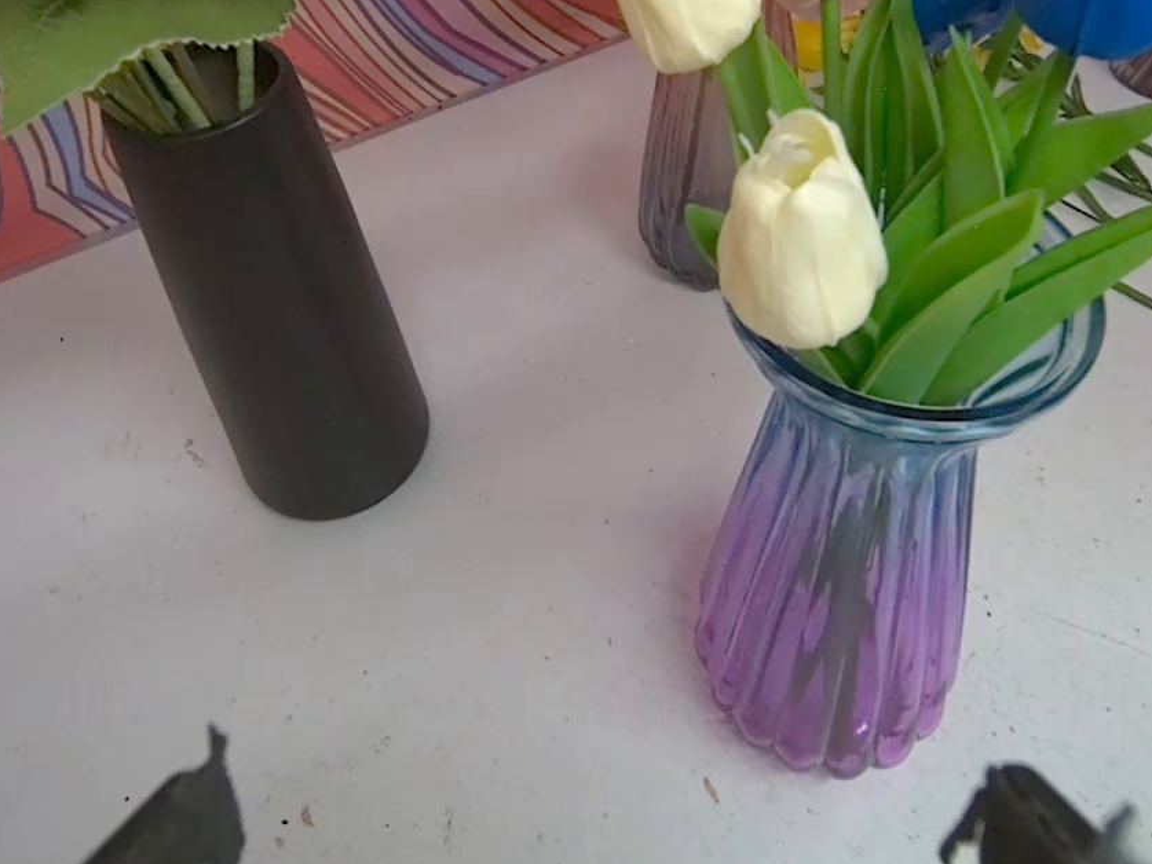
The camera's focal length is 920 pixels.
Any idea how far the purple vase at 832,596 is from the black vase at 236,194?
25 centimetres
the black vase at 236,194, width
8 centimetres
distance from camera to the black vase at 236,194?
34 centimetres
